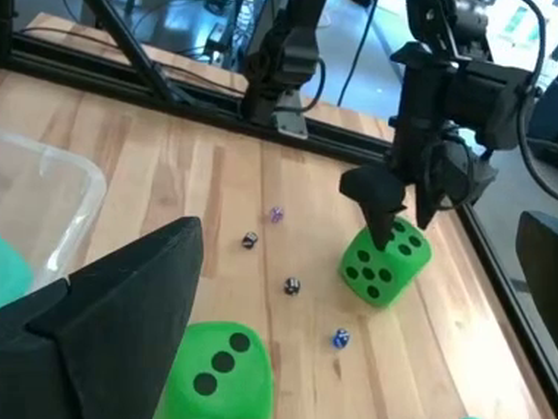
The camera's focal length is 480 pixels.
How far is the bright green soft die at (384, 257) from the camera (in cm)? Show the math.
Actual span ≈ 10.3 cm
Opposite edges: (355, 291), (412, 226)
Span in the image = sqrt((412 - 355)^2 + (291 - 226)^2) = 86 px
Depth = focal length * actual span / span in the image = 480 * 10.3 / 86 = 57.5 cm
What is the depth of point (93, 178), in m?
0.35
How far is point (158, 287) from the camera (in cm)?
8.3
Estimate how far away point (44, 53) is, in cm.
66.5
